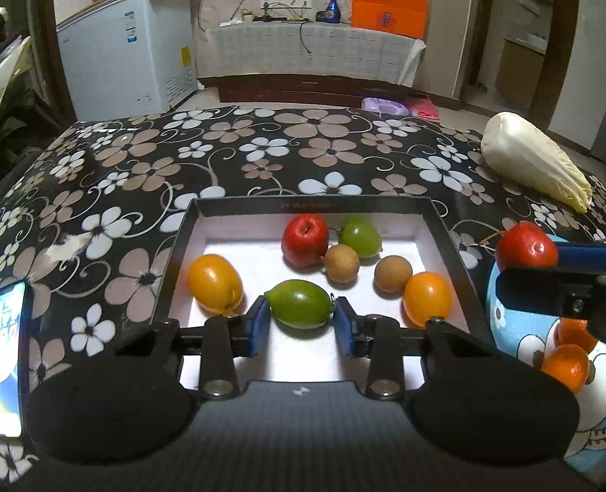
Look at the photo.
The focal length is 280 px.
Does the red apple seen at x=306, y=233 measure less than 0.013 m in width?
A: Yes
B: No
Answer: B: No
Given a 0.075 m finger opening, is the green fruit seen at x=302, y=304 too wide?
A: No
B: Yes
Answer: A: No
Is the red apple to the right of the blue cartoon plate seen at x=525, y=335 or to the left of it, in the image?
A: right
B: left
Answer: B: left
Which side of the image would the blue cartoon plate seen at x=525, y=335 move toward on its way to the white-floored tray seen at x=241, y=229, the left or the right?
A: left
B: right
Answer: A: left
what's the camera-frame offset from the blue cartoon plate seen at x=525, y=335 to the green fruit seen at x=302, y=304 (left/right, up/down, forward/back)?
A: right 0.166 m, up 0.038 m, back 0.009 m
B: right 0.166 m, down 0.038 m, back 0.009 m
C: left 0.166 m, up 0.038 m, back 0.009 m
D: left 0.166 m, down 0.038 m, back 0.009 m
Answer: C: left 0.166 m, up 0.038 m, back 0.009 m
With respect to the image's vertical axis, is the white-floored tray seen at x=241, y=229 displaced down or up from the blue cartoon plate seen at x=525, y=335?
A: down
B: up
Answer: B: up
vertically in the picture, does the blue cartoon plate seen at x=525, y=335 go down or up to reach the red apple?
A: down
B: up
Answer: B: up
